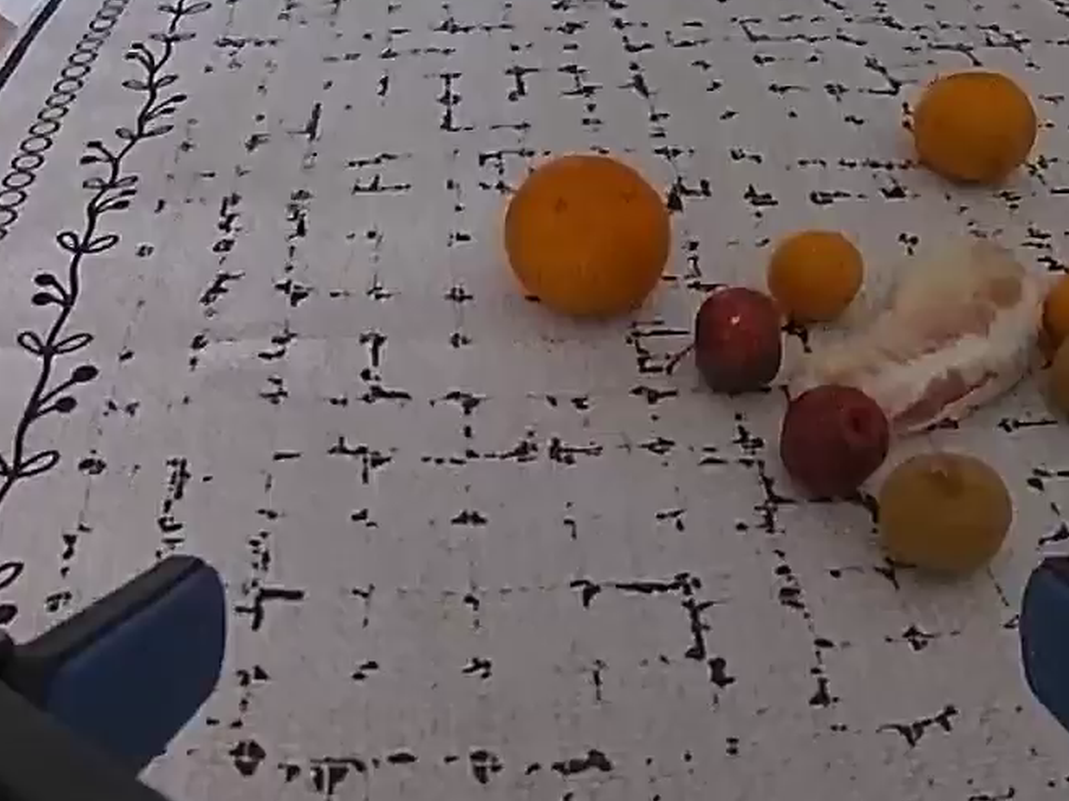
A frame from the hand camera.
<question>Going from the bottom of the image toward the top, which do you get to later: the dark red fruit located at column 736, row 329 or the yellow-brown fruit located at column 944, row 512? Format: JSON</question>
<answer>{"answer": "the dark red fruit"}</answer>
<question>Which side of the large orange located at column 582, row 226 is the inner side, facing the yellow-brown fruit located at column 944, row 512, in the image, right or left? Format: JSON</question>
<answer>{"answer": "right"}</answer>
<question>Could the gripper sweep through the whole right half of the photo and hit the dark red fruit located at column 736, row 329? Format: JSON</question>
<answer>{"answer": "yes"}</answer>
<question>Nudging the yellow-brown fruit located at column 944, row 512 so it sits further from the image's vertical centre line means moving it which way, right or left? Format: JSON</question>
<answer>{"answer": "right"}</answer>
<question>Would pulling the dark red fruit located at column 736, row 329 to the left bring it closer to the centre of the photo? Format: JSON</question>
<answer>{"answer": "yes"}</answer>
